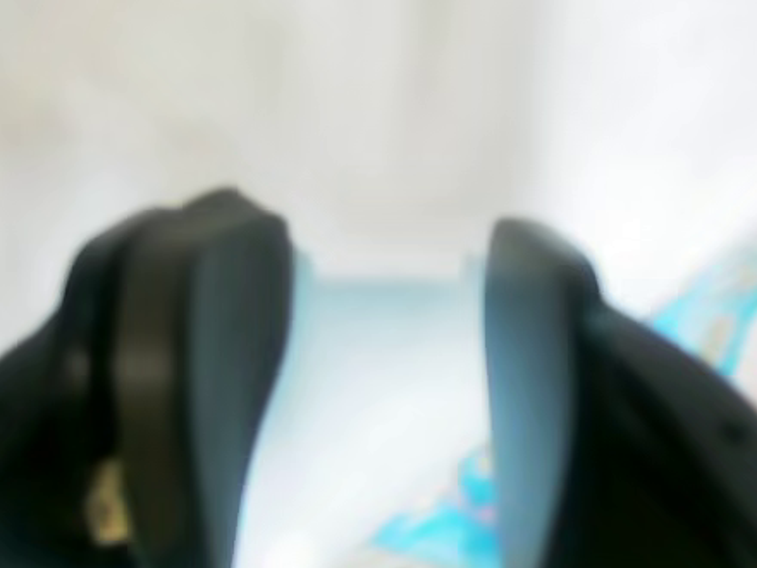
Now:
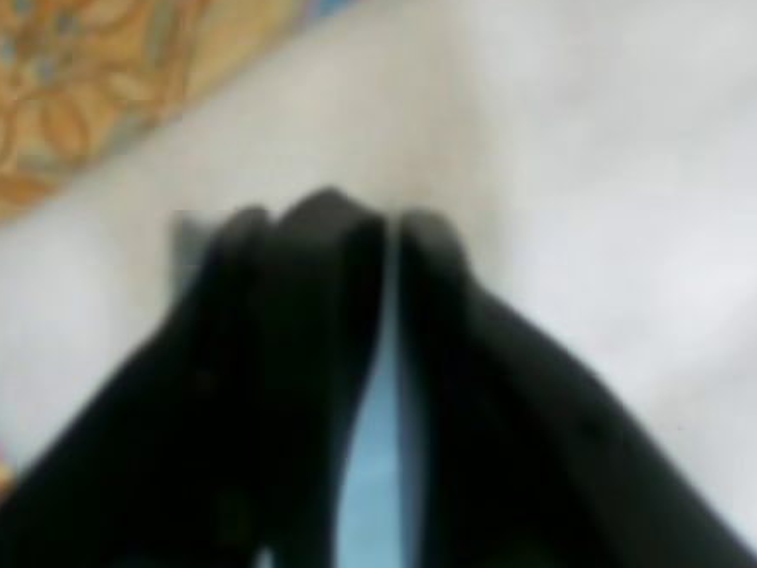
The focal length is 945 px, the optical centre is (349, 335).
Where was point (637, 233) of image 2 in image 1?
out of view
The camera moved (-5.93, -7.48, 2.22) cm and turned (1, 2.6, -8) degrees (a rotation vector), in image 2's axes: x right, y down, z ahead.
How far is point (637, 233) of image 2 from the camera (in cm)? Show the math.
Same point in image 1: out of view, so can't triangulate
Depth by eye ≈ 16.7 cm
